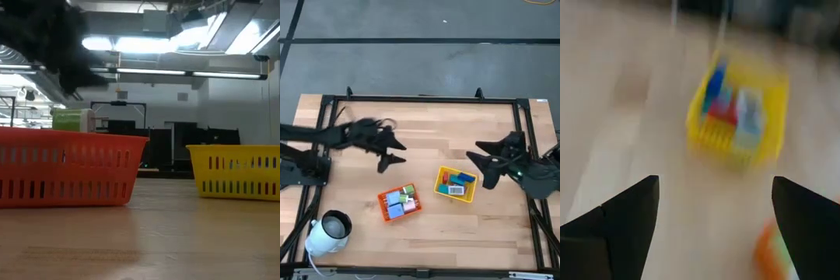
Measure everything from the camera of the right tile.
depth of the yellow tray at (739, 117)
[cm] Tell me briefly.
Around 31.6 cm.
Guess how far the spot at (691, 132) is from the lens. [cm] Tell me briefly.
Depth: 30.8 cm.
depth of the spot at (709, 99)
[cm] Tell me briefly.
Roughly 32.4 cm from the viewpoint.
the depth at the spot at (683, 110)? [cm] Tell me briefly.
Looks like 33.5 cm.
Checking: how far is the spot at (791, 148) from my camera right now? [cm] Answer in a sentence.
The depth is 35.0 cm.
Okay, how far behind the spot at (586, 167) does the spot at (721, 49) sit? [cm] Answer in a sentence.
It's 18.5 cm farther away.
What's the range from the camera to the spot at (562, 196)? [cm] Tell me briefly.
Roughly 23.2 cm.
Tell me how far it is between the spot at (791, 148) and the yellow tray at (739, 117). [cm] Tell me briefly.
Best guess: 9.3 cm.
